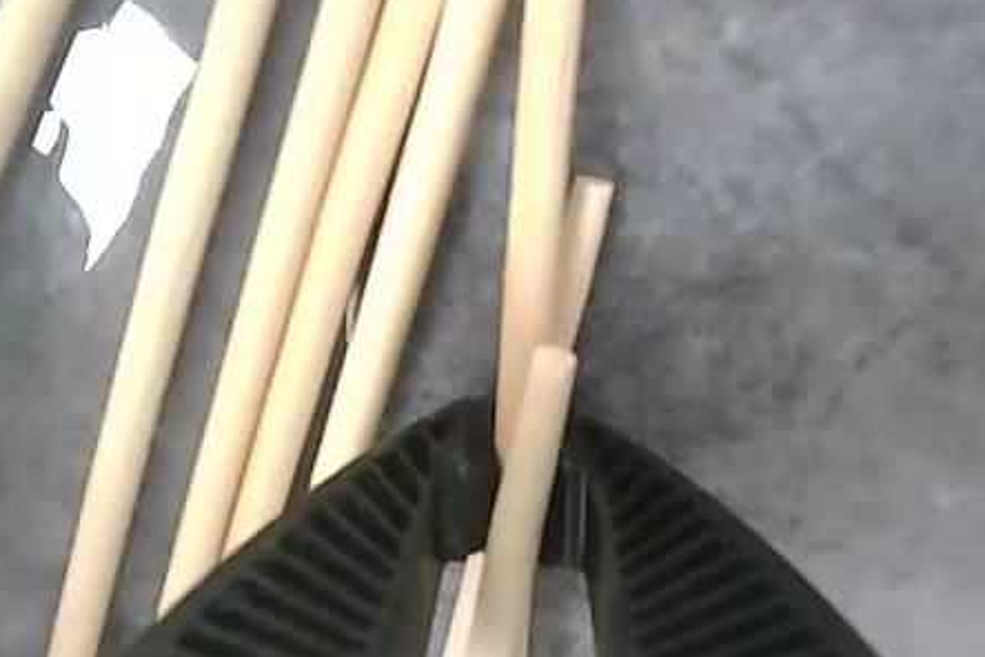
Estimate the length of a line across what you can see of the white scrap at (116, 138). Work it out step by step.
Real span ≈ 1.2 cm
Opposite edges: (46, 107), (155, 156)
Apparent span = √((155 - 46)² + (156 - 107)²) = 120 px
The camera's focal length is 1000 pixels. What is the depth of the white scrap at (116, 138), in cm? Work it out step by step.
Distance from the camera = focal length · real span / apparent span = 1000 · 1.2 / 120 = 10.0 cm
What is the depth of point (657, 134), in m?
0.10
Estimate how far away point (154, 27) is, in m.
0.10
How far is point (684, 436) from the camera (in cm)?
11.6
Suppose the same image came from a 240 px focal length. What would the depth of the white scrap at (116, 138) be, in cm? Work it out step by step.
Distance from the camera = focal length · real span / apparent span = 240 · 1.2 / 120 = 2.4 cm
